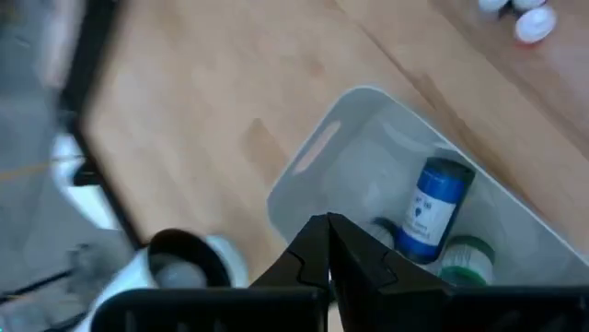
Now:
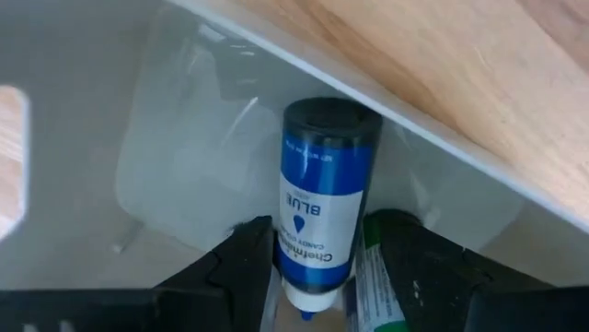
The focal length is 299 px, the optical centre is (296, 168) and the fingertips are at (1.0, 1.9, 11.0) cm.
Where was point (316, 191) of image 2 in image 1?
[432, 196]
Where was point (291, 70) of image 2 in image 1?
[434, 138]
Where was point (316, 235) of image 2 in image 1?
[425, 220]
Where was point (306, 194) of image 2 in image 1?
[426, 196]
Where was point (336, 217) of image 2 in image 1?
[438, 213]
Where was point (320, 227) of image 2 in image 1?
[428, 216]
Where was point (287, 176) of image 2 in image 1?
[419, 187]
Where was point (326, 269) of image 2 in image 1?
[425, 245]
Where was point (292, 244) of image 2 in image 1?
[410, 224]
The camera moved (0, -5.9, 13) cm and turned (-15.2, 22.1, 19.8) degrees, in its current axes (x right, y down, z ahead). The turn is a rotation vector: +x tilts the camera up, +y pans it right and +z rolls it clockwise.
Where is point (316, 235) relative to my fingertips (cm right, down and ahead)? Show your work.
In image 1: (425, 220)
Lens distortion: small
Corrected for the turn = (425, 220) rotated by (15.2, -22.1, -19.8) degrees = (300, 116)
Shift in y = 116 - 235 = -119 px
Pixels from centre = 116 - 168 = -52 px
Depth = (focal length * move down - pixels from centre * move ahead) / shift = (299 * (-5.9) - (-52) * 13) / (-119) = (-1764.1 - (-676)) / (-119) = -1088.1 / (-119) = 9.1 cm
Right of the camera = (x - centre x) * depth / focal length = (316 - 296) * 9.1 / 299 = 0.6 cm
Down from the camera = (y - centre y) * depth / focal length = (235 - 168) * 9.1 / 299 = 2.0 cm
Offset = (right, down, depth) - fingertips = (0.6, 2.0, 9.1) - (1.0, 1.9, 11.0) = (-0.4, 0.1, -1.9) cm
If I closed now, would that point be between the fingertips? yes
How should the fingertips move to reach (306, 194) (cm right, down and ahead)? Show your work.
In image 1: (426, 196)
Lens distortion: small
Corrected for the turn = (426, 196) rotated by (15.2, -22.1, -19.8) degrees = (295, 94)
Shift in y = 94 - 194 = -100 px
Pixels from centre = 94 - 168 = -74 px
Depth = (focal length * move down - pixels from centre * move ahead) / shift = (299 * (-5.9) - (-74) * 13) / (-100) = (-1764.1 - (-962)) / (-100) = -802.1 / (-100) = 8.0 cm
Right of the camera = (x - centre x) * depth / focal length = (306 - 296) * 8.0 / 299 = 0.3 cm
Down from the camera = (y - centre y) * depth / focal length = (194 - 168) * 8.0 / 299 = 0.7 cm
Offset = (right, down, depth) - fingertips = (0.3, 0.7, 8.0) - (1.0, 1.9, 11.0) = (-0.7, -1.2, -3.0) cm
If I closed now, would that point be between the fingertips? no
